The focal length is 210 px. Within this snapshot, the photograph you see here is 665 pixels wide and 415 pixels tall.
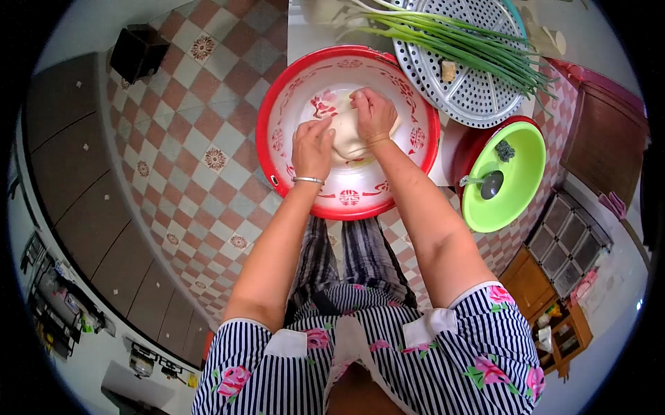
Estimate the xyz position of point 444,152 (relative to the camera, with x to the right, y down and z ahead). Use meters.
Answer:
(0.307, -0.121, 0.524)

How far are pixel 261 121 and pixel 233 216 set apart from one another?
989 mm

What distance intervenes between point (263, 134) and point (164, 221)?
52.92 inches

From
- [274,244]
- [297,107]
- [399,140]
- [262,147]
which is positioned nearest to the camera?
[274,244]

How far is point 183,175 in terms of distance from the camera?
1.00 metres

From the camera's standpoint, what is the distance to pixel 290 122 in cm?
44.3

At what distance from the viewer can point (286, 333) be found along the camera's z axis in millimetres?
227

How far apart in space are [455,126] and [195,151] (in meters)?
1.16

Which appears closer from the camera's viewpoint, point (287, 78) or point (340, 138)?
point (287, 78)

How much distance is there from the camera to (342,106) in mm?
438

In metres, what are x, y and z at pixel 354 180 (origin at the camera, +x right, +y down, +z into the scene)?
(0.053, -0.040, 0.526)

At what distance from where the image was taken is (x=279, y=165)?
16.96 inches

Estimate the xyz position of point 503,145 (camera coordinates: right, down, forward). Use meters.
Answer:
(0.478, -0.143, 0.442)

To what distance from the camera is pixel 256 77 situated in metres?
0.81

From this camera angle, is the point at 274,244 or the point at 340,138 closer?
the point at 274,244

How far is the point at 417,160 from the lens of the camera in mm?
446

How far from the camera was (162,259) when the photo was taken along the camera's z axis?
138.2cm

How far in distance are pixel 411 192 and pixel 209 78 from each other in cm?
99.9

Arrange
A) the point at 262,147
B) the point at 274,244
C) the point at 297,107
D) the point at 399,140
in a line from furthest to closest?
the point at 399,140
the point at 297,107
the point at 262,147
the point at 274,244

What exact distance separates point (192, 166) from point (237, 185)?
299 millimetres

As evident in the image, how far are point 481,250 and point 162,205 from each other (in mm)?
2672

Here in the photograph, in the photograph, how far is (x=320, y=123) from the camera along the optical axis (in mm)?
391
